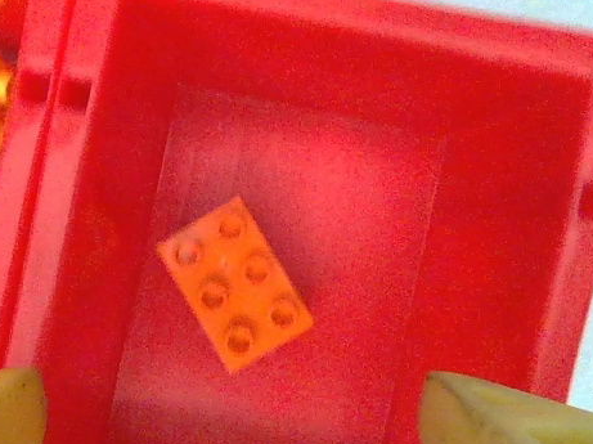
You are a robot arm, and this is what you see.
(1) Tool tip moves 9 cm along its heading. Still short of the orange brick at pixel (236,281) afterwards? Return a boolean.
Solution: false
